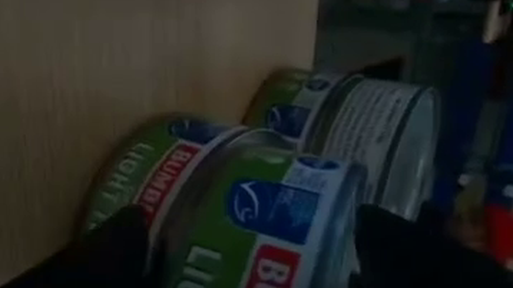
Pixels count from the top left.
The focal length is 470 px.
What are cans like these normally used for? They are used to store and preserve food.
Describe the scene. In a dim setting, several cans with green labels and red-and-white lettering lie on their sides next to a pale wooden panel. Dark gripper fingers show at the bottom edge. The background on the right is dark and blurry, with some blue and red patches.
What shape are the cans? They are short, round cylinders.
